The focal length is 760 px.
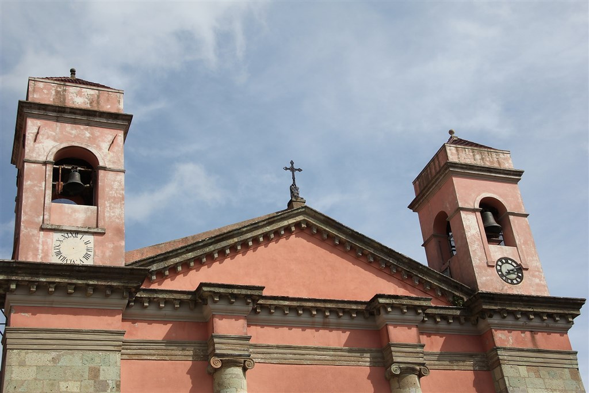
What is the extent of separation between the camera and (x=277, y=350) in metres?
14.2

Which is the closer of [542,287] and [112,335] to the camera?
[112,335]

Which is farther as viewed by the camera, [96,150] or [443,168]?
[443,168]

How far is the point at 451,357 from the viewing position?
50.1 ft

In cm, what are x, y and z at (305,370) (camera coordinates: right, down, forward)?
(20, 325, 1416)

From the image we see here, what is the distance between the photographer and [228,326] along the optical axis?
45.2ft

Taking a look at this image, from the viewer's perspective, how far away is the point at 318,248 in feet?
52.2

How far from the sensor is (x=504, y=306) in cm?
1559

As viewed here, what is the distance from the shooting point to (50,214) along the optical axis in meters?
13.9

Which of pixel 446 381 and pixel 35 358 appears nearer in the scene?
pixel 35 358

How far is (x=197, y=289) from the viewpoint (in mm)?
13969

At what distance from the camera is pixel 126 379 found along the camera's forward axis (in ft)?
42.4

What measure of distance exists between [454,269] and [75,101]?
29.7ft

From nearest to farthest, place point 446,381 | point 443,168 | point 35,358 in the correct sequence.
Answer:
point 35,358 → point 446,381 → point 443,168

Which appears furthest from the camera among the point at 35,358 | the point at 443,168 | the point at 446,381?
the point at 443,168

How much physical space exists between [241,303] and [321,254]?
2507 millimetres

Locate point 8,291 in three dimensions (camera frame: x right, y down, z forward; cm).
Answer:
(-473, 157, 1257)

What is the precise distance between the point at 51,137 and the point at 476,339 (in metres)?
9.48

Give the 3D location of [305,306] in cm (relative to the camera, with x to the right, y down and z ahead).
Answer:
(21, 214, 1468)

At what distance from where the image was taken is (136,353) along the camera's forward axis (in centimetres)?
1324

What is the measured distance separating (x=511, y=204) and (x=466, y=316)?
3.46 m

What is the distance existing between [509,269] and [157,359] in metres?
7.97

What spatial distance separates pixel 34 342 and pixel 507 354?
898 centimetres
